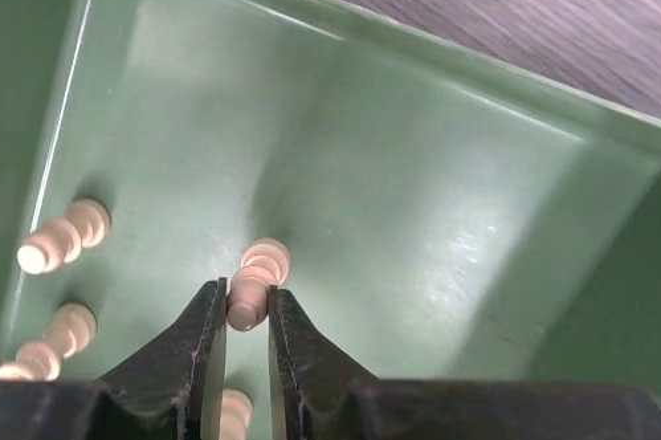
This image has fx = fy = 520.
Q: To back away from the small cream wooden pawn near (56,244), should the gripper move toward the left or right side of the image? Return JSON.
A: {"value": "right"}
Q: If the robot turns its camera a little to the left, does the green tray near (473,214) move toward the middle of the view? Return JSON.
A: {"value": "no"}
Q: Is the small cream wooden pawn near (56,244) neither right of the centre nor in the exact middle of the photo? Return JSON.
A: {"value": "yes"}
